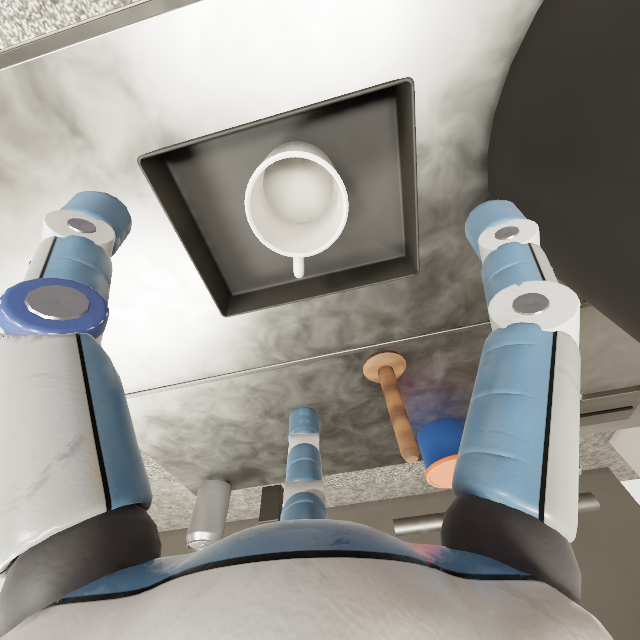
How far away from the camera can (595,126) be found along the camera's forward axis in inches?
6.91

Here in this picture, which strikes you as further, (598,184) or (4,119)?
(4,119)

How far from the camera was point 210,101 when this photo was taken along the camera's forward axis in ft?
0.885

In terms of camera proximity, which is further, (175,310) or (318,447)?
(175,310)

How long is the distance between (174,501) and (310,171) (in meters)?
2.988

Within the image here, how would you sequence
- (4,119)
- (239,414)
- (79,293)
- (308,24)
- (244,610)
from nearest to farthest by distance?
(244,610) → (79,293) → (308,24) → (4,119) → (239,414)

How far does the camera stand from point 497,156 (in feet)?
0.917

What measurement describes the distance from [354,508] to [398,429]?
106.85 inches

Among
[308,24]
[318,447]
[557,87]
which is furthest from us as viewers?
[308,24]

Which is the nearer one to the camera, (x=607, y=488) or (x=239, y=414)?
(x=239, y=414)

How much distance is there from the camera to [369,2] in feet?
0.774

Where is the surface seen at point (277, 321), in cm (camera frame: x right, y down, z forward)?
(-6.2, 0.2, 42.6)

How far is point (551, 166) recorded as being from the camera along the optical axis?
8.42 inches

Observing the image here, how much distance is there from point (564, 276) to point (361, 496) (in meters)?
2.794

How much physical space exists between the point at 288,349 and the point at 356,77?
0.341 metres

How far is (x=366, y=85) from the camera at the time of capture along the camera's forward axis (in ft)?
0.878

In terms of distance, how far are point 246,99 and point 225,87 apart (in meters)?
0.020

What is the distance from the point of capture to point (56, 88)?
0.259 meters

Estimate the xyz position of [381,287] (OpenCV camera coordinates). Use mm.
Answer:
(84, -44, 399)

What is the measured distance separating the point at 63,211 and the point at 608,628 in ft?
10.371

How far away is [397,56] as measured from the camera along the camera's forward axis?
256 mm

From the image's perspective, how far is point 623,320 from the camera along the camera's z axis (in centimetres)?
21.0

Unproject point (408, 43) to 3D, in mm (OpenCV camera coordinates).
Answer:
(76, -238, 252)
